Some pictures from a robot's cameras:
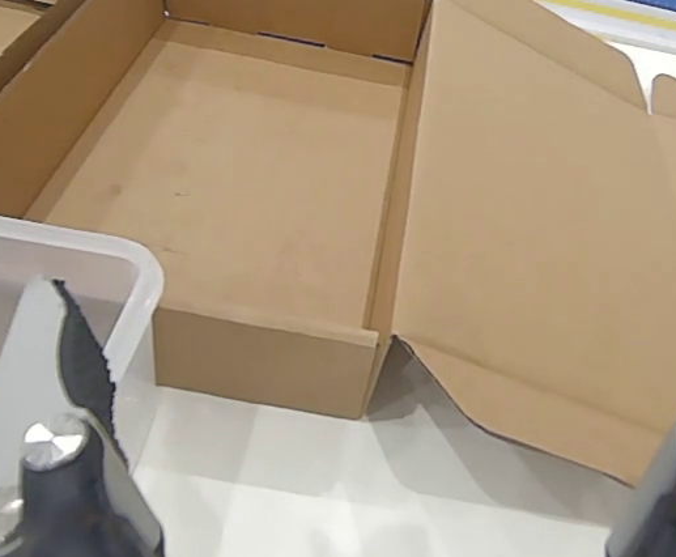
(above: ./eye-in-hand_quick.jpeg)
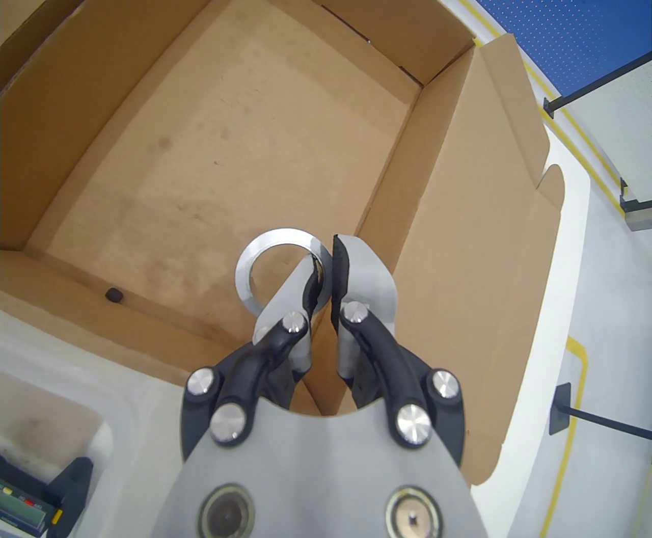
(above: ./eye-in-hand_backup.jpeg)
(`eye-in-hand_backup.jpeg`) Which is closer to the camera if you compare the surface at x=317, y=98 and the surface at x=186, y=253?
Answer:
the surface at x=186, y=253
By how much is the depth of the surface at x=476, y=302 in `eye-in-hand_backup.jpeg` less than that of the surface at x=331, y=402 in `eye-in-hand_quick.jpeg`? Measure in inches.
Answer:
2.9 inches
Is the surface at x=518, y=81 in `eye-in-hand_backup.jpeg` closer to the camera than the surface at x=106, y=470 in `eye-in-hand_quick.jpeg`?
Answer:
no
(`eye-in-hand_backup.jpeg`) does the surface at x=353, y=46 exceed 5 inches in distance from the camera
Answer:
yes
